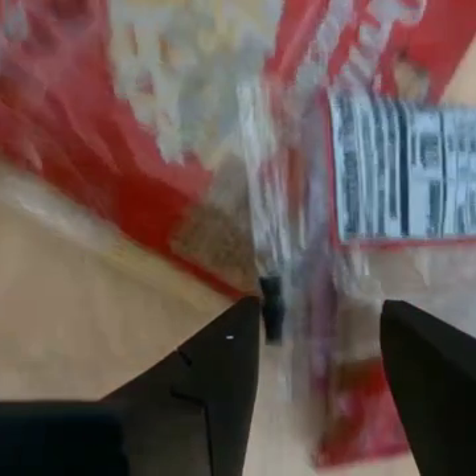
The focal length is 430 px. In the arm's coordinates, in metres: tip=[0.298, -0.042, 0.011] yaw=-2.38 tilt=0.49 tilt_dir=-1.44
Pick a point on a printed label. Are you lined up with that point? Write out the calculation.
Printed label: at (474, 172)
Going straight down, the gripper lands at: (314, 311)
Offset right in the picture ≈ 0.042 m
Offset up in the picture ≈ 0.038 m
Picture right, in the arm's axes = (cos(yaw), sin(yaw)) = (cos(-2.38), sin(-2.38)) = (-0.724, -0.690)
Picture up, in the arm's axes = (-sin(yaw), cos(yaw)) = (0.690, -0.724)
Move = offset right * picture right + offset up * picture up = 0.042 * (-0.724, -0.690) + 0.038 * (0.690, -0.724) = (-0.004, -0.056) m
Goal = tip + move = (0.298, -0.042) + (-0.004, -0.056) = (0.294, -0.098) m
Length of the move = sqrt((-0.004)^2 + (-0.056)^2) = 0.056 m
Lined up (within 0.02 m)? 0.056 >= 0.02, so no
